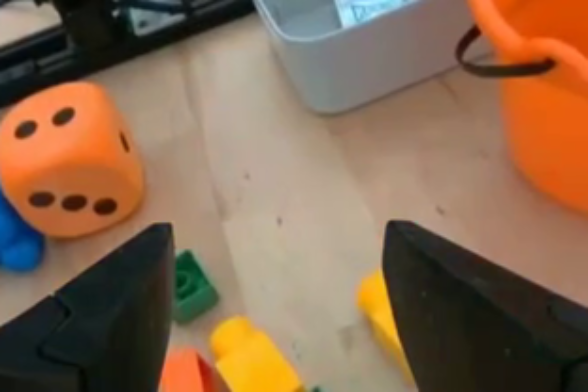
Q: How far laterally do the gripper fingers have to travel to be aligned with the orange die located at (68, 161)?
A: Left by 107 millimeters.
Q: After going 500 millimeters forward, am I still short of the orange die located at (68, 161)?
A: No.
